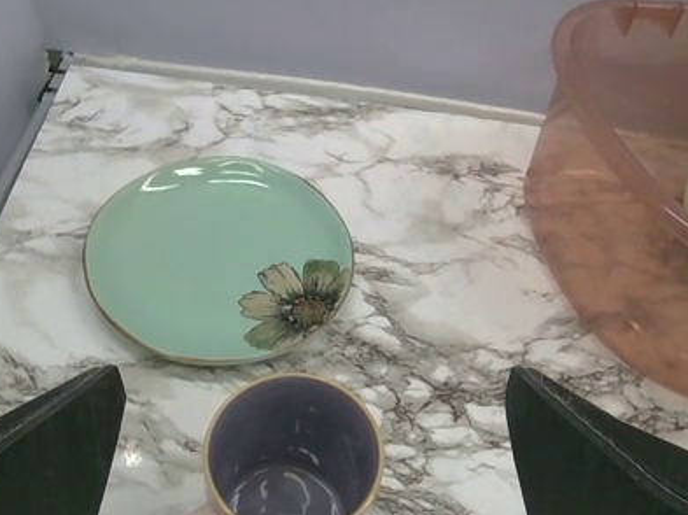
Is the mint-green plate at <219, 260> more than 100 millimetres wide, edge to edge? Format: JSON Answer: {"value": true}
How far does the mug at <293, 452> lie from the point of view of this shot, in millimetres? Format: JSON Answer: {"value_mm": 390}
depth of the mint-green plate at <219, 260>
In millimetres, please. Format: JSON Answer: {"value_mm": 526}
